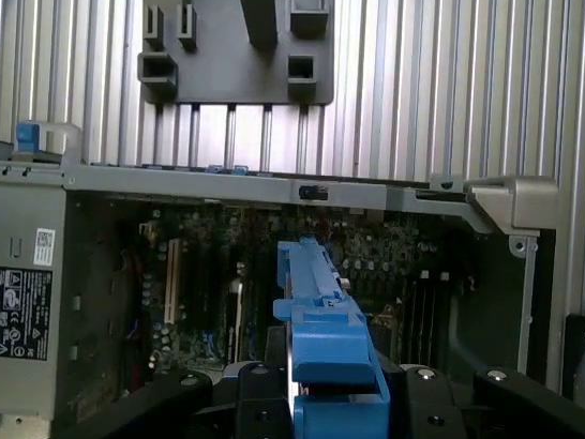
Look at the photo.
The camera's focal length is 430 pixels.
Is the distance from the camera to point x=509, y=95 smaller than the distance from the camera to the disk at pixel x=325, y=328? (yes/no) No
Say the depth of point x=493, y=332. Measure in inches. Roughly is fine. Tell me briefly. The estimated depth of point x=493, y=332 from the camera is 14 in.
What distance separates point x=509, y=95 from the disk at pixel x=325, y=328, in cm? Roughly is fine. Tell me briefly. The distance separating point x=509, y=95 and the disk at pixel x=325, y=328 is roughly 44 cm.
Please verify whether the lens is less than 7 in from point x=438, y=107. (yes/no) No
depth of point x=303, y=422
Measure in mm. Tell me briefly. The z-distance from the camera to point x=303, y=422 is 105 mm.
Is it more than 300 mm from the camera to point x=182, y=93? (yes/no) Yes
